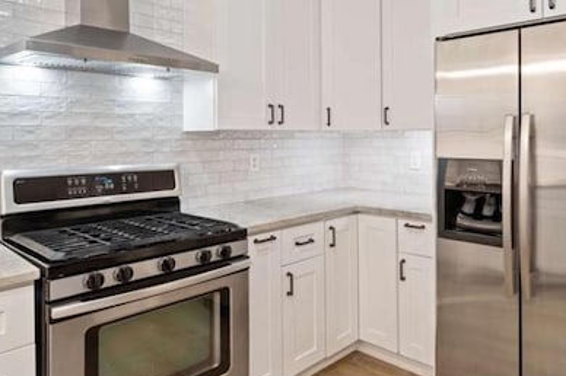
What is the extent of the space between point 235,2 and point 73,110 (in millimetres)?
1007

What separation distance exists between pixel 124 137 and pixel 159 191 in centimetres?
33

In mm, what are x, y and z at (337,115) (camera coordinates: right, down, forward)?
(372, -486, 3092)

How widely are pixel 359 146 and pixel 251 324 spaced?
1741mm

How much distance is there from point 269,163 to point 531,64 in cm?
185

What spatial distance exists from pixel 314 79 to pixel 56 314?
1972mm

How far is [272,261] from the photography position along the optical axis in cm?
246

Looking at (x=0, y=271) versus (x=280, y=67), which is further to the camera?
(x=280, y=67)

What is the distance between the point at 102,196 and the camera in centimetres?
241

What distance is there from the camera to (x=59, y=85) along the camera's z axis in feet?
7.66

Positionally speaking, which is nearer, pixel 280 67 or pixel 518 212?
pixel 518 212

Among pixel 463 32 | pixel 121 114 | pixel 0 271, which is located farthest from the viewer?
pixel 121 114

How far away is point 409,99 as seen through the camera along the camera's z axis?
9.42ft

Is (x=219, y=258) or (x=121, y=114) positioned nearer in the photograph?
(x=219, y=258)

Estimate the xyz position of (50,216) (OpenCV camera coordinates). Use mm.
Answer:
(-1013, 116, 2268)

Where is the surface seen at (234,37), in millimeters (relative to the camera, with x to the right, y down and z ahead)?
(-265, -846, 2619)

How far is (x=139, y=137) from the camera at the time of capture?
262 centimetres

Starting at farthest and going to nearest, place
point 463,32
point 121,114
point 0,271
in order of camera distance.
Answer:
point 121,114, point 463,32, point 0,271

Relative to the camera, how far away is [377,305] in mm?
2840

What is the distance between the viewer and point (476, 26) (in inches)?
81.2

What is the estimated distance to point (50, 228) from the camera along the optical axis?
2.26 metres

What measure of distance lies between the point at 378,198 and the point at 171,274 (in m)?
1.55

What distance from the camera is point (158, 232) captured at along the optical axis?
2.08 m
